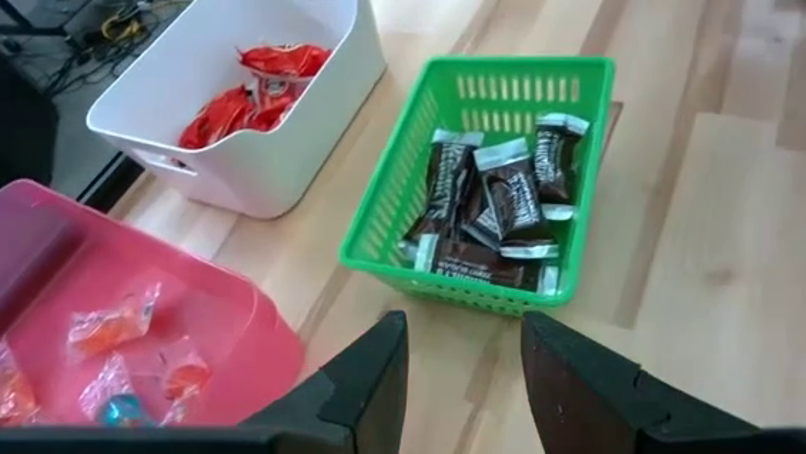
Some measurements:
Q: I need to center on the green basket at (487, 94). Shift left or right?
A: right
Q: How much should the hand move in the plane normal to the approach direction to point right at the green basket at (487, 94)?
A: 3 cm right / 5 cm up
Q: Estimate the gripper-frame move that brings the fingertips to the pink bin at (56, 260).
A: 30 cm left / 7 cm down / 23 cm forward
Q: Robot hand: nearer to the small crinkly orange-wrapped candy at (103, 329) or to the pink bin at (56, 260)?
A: the small crinkly orange-wrapped candy
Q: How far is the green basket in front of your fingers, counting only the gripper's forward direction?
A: about 21 cm
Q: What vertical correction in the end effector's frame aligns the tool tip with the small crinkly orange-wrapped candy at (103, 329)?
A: 9 cm down
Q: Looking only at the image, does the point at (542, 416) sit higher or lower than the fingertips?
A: lower
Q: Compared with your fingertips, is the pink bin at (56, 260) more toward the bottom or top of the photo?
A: top
